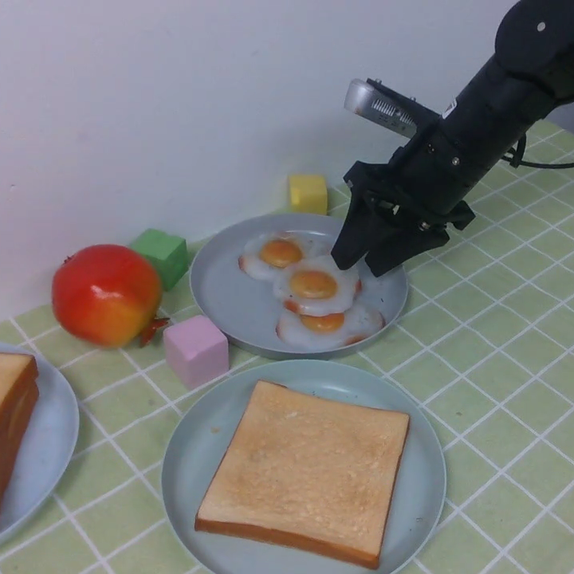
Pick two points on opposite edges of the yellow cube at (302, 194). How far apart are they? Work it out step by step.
Real size ~ 4.0 cm
Edge pixels: (288, 194), (328, 194)
Apparent size = 328 - 288 = 40 px
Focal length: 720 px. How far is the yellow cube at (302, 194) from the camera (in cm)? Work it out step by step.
Depth = focal length * real size / apparent size = 720 * 4.0 / 40 = 72.0 cm
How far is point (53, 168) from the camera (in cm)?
54.9
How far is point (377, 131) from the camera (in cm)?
78.4
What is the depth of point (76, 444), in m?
0.513
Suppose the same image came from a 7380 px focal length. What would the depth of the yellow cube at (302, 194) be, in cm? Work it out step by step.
Depth = focal length * real size / apparent size = 7380 * 4.0 / 40 = 738.0 cm
